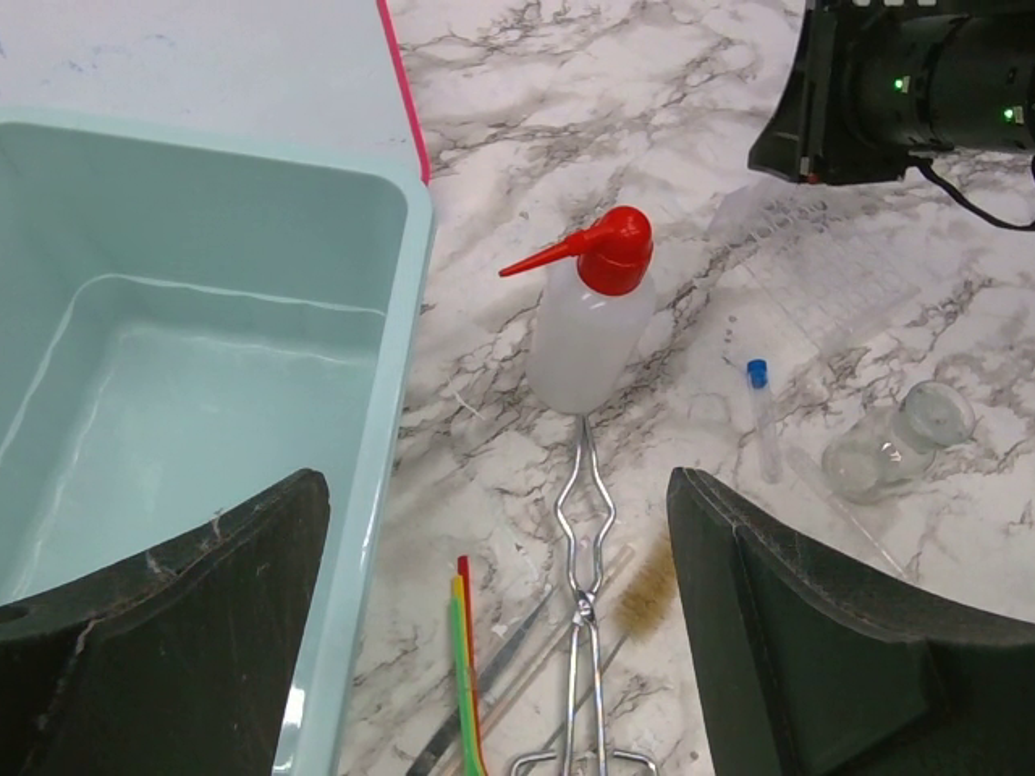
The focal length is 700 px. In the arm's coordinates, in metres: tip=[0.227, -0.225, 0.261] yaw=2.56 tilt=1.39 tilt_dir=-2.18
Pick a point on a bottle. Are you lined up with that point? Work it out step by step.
Bottle: pixel (878, 456)
Spot straight below the gripper: (457, 664)
Error right in the image ~ 0.231 m
Error up in the image ~ 0.106 m
Image right, in the arm's axes = (cos(yaw), sin(yaw)) = (cos(2.56), sin(2.56)) = (-0.836, 0.549)
Image up, in the arm's axes = (-sin(yaw), cos(yaw)) = (-0.549, -0.836)
Move = error right * image right + error up * image up = 0.231 * (-0.836, 0.549) + 0.106 * (-0.549, -0.836) = (-0.251, 0.038) m
Target = tip + move = (0.227, -0.225) + (-0.251, 0.038) = (-0.024, -0.187) m
Distance to move = sqrt((-0.251)**2 + 0.038**2) = 0.254 m
Lined up (within 0.02 m)? 0.254 >= 0.02, so no
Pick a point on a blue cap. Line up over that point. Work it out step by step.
Blue cap: pixel (759, 362)
Spot straight below the gripper: (457, 664)
Error right in the image ~ 0.192 m
Error up in the image ~ 0.192 m
Image right, in the arm's axes = (cos(yaw), sin(yaw)) = (cos(2.56), sin(2.56)) = (-0.836, 0.549)
Image up, in the arm's axes = (-sin(yaw), cos(yaw)) = (-0.549, -0.836)
Move = error right * image right + error up * image up = 0.192 * (-0.836, 0.549) + 0.192 * (-0.549, -0.836) = (-0.266, -0.055) m
Target = tip + move = (0.227, -0.225) + (-0.266, -0.055) = (-0.039, -0.280) m
Distance to move = sqrt((-0.266)**2 + (-0.055)**2) = 0.272 m
Lined up already (within 0.02 m)? 0.272 >= 0.02, so no
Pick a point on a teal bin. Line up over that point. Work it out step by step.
Teal bin: pixel (131, 290)
Spot straight below the gripper: (457, 664)
Error right in the image ~ -0.195 m
Error up in the image ~ 0.194 m
Image right, in the arm's axes = (cos(yaw), sin(yaw)) = (cos(2.56), sin(2.56)) = (-0.836, 0.549)
Image up, in the arm's axes = (-sin(yaw), cos(yaw)) = (-0.549, -0.836)
Move = error right * image right + error up * image up = -0.195 * (-0.836, 0.549) + 0.194 * (-0.549, -0.836) = (0.057, -0.269) m
Target = tip + move = (0.227, -0.225) + (0.057, -0.269) = (0.284, -0.494) m
Distance to move = sqrt(0.057**2 + (-0.269)**2) = 0.275 m
Lined up already (within 0.02 m)? 0.275 >= 0.02, so no
